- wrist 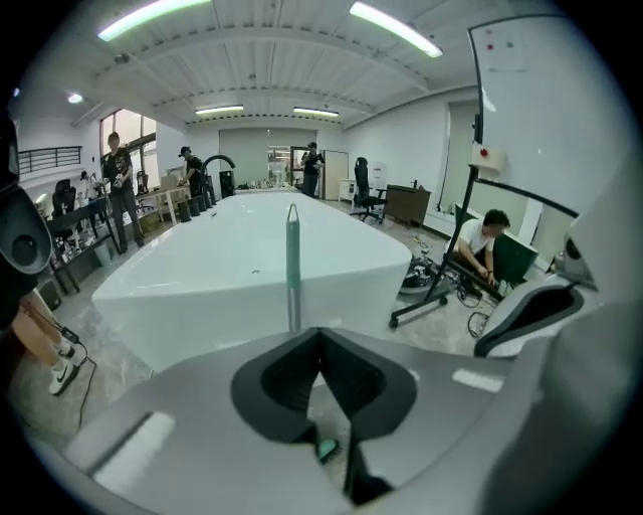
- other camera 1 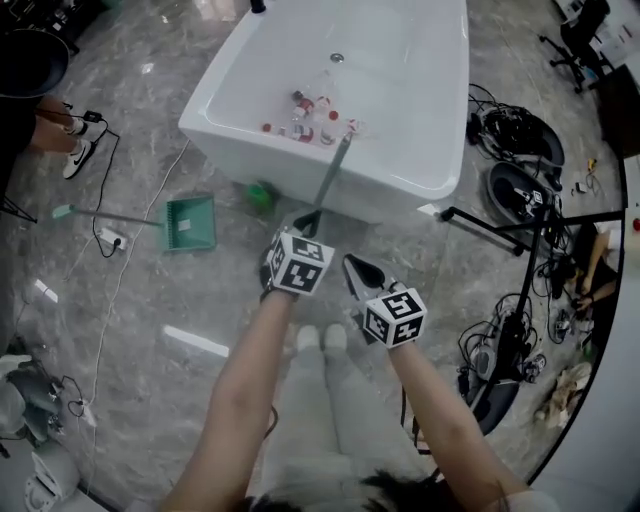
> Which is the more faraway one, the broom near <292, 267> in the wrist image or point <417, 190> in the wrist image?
point <417, 190> in the wrist image
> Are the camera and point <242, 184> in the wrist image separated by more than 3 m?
yes
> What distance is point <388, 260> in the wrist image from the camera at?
0.29 m
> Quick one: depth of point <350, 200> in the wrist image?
4.37 m
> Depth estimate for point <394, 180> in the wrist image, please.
3.07 m
